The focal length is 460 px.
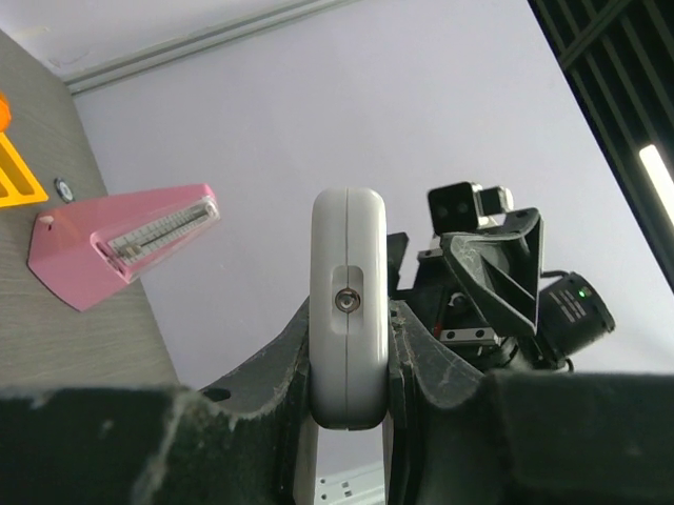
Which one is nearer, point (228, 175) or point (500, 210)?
point (500, 210)

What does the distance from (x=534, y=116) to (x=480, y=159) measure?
0.149m

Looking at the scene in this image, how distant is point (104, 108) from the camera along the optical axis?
2.902 ft

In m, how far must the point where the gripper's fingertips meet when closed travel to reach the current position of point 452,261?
0.086

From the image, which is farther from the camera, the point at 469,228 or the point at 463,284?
the point at 469,228

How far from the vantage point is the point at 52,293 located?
52.6 centimetres

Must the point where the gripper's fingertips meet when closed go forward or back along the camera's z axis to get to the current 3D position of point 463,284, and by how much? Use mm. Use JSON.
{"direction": "forward", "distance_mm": 79}

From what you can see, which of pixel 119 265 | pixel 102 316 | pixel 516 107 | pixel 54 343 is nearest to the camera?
pixel 54 343

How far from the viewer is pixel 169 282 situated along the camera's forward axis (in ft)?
2.732

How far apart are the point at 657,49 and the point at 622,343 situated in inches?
69.49

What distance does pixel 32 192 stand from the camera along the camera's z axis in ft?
1.800

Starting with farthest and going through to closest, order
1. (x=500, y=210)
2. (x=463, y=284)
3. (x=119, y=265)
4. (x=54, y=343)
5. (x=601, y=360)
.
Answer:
(x=601, y=360) → (x=119, y=265) → (x=54, y=343) → (x=500, y=210) → (x=463, y=284)

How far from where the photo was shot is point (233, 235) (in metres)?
0.856

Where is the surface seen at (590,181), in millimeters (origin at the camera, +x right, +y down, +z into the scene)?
(511, -144, 881)

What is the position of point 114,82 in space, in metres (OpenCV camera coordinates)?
(-0.424, -0.326, 0.894)

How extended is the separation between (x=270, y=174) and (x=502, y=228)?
0.639 m

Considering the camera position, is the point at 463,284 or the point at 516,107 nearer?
the point at 463,284

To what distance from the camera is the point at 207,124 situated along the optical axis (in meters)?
0.888

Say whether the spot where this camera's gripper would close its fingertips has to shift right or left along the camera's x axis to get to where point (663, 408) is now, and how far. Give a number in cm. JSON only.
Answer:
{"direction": "right", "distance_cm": 1.8}

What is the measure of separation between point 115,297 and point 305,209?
1.166ft

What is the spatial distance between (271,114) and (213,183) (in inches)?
6.94

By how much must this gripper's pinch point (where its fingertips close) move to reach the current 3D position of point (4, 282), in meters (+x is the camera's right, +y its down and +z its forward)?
(-0.326, 0.010, 0.307)

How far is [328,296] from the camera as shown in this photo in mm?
97

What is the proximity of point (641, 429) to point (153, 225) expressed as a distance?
570 millimetres

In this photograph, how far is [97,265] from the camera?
1.737 feet

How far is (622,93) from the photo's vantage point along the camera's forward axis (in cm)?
219.8

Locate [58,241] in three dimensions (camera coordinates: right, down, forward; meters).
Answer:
(-0.307, -0.012, 0.522)
